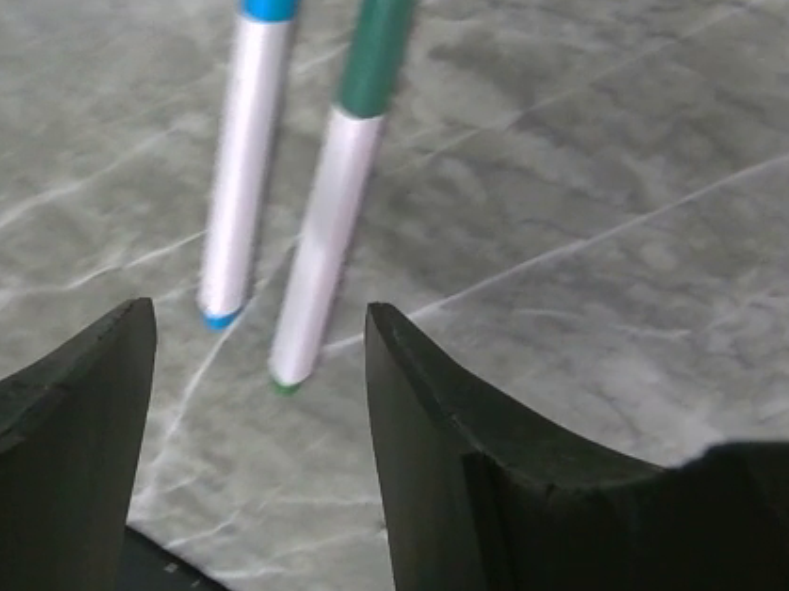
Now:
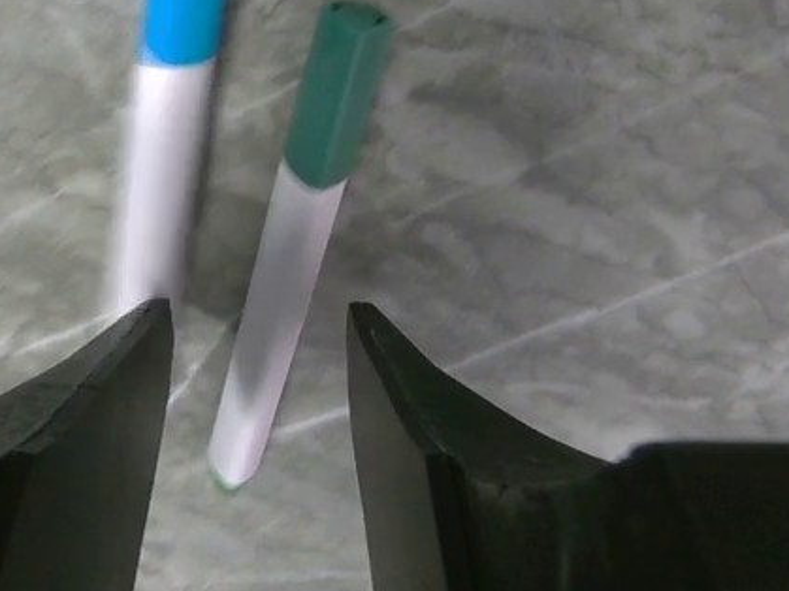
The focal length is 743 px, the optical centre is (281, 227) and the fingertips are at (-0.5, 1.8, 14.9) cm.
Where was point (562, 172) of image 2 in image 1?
[547, 118]
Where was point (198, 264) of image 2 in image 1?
[272, 190]
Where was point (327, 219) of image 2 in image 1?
[367, 149]
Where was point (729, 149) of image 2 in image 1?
[677, 101]
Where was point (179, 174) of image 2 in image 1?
[261, 111]
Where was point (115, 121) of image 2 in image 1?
[216, 72]
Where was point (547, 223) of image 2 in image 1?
[538, 161]
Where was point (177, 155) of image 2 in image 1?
[261, 96]
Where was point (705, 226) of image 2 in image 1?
[666, 167]
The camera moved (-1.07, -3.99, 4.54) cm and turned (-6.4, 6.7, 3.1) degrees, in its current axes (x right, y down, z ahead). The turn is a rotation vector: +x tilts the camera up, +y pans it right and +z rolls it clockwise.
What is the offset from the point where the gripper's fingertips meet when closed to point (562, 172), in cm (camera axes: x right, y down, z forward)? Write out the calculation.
In image 1: (547, 118)
Lens distortion: small
With the camera's turn undone = (547, 118) rotated by (6.4, -6.7, -3.1) degrees = (449, 25)
Parallax in y = 25 − 172 = -147 px
Pixels from centre = 25 − 227 = -202 px
Depth = (focal length × move down − pixels from centre × move ahead) / parallax = (743 × (-3.99) − (-202) × 4.54) / (-147) = (-2964.57 − (-917.08)) / (-147) = -2047.49 / (-147) = 13.9 cm
Right of the camera = (x − centre x) × depth / focal length = (562 − 281) × 13.9 / 743 = 5.3 cm
Down from the camera = (y − centre y) × depth / focal length = (172 − 227) × 13.9 / 743 = -1.0 cm
From the fingertips = (right, down, depth) − fingertips = (5.3, -1.0, 13.9) − (-0.5, 1.8, 14.9) = (5.8, -2.8, -1.0) cm
Between the fingers? no
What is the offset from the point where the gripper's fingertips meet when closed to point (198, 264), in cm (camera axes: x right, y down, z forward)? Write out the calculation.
In image 1: (272, 190)
Lens distortion: small
With the camera's turn undone = (272, 190) rotated by (6.4, -6.7, -3.1) degrees = (180, 108)
Parallax in y = 108 − 264 = -156 px
Pixels from centre = 108 − 227 = -119 px
Depth = (focal length × move down − pixels from centre × move ahead) / parallax = (743 × (-3.99) − (-119) × 4.54) / (-156) = (-2964.57 − (-540.26)) / (-156) = -2424.31 / (-156) = 15.5 cm
Right of the camera = (x − centre x) × depth / focal length = (198 − 281) × 15.5 / 743 = -1.7 cm
Down from the camera = (y − centre y) × depth / focal length = (264 − 227) × 15.5 / 743 = 0.8 cm
From the fingertips = (right, down, depth) − fingertips = (-1.7, 0.8, 15.5) − (-0.5, 1.8, 14.9) = (-1.2, -1.0, 0.6) cm
Between the fingers? maybe
